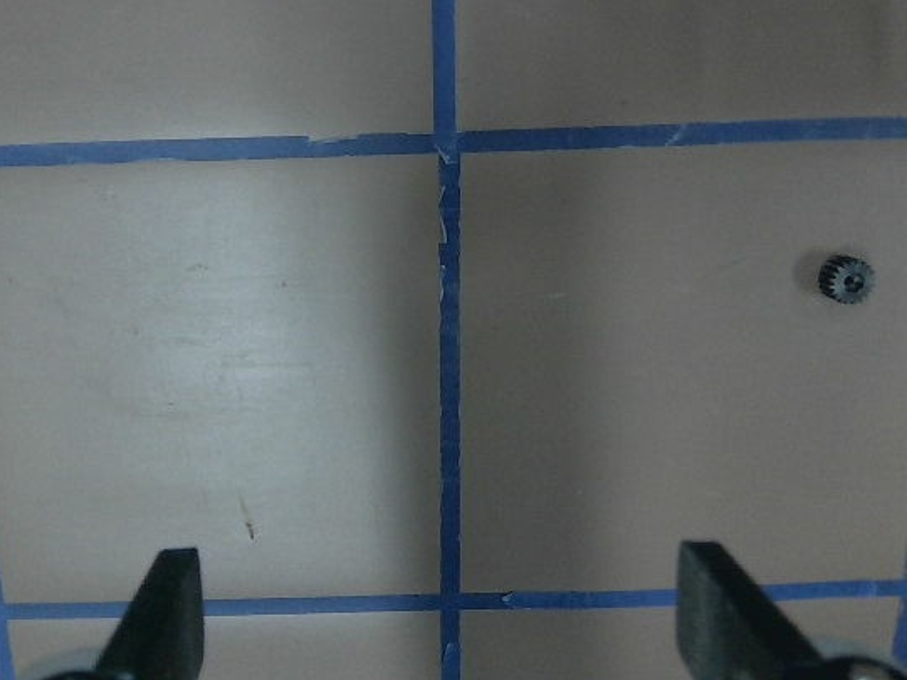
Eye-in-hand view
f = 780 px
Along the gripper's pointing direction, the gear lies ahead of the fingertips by 21 centimetres.
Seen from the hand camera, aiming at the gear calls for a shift up.
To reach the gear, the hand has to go right.
